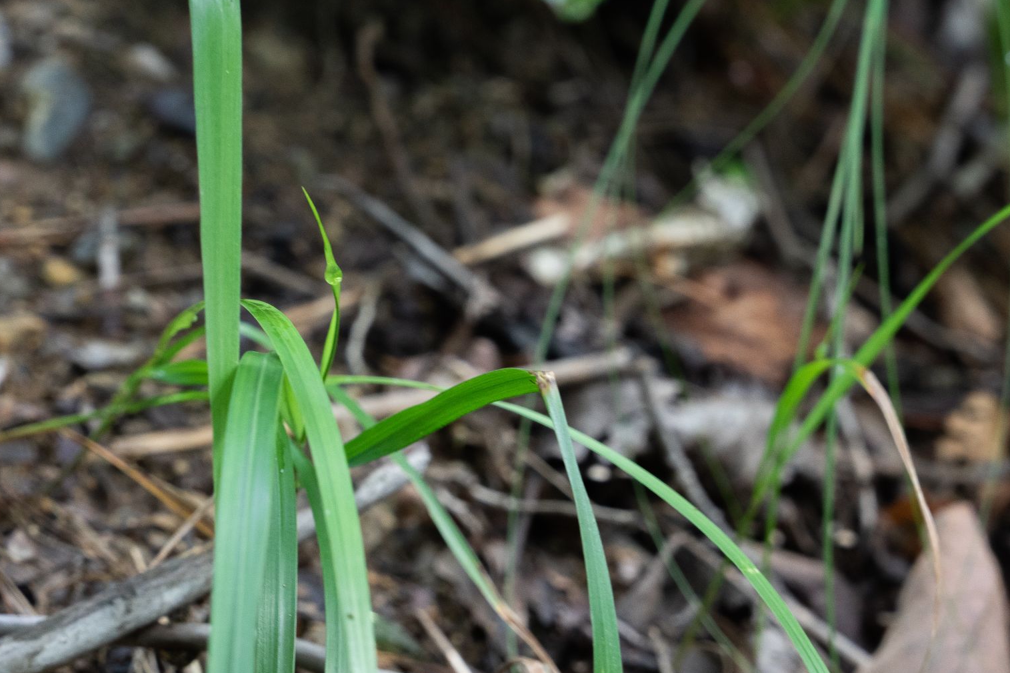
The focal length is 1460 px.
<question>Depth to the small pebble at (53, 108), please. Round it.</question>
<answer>Roughly 0.49 m from the viewpoint.</answer>
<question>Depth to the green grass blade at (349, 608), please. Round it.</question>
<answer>Roughly 0.22 m from the viewpoint.</answer>
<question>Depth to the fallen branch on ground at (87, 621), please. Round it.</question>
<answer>Roughly 0.29 m from the viewpoint.</answer>
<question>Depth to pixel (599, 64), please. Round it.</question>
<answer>Roughly 0.58 m from the viewpoint.</answer>
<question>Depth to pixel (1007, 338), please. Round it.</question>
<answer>Roughly 0.57 m from the viewpoint.</answer>
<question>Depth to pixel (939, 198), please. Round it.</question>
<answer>Roughly 0.58 m from the viewpoint.</answer>
